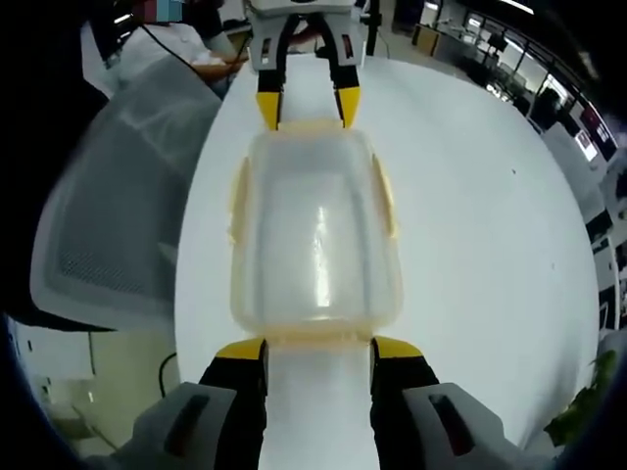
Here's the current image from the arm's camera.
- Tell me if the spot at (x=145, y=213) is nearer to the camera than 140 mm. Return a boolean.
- false
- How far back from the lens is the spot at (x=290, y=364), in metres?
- 0.166 m
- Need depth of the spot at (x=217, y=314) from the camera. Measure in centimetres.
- 18.1 cm
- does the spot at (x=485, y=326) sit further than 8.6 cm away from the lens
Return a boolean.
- true
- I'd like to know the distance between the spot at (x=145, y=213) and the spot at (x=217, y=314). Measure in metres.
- 0.157 m
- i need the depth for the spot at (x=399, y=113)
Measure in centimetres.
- 30.4 cm
